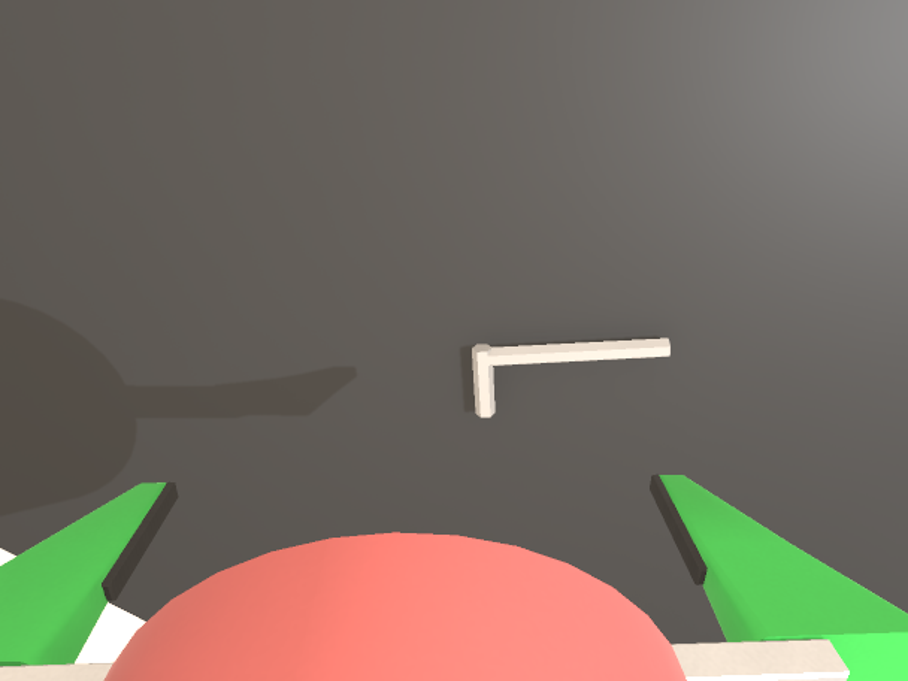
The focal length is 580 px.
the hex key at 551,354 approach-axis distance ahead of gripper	81 mm
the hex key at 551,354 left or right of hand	Right
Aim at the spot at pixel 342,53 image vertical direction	Up
